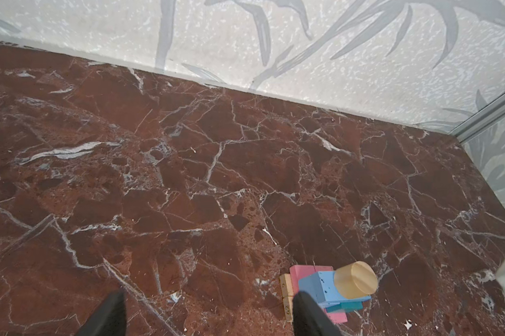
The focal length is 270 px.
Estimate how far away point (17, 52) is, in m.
0.441
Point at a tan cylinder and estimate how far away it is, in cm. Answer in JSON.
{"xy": [355, 280], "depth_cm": 27.5}
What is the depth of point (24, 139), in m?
0.364
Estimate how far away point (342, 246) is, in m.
0.420
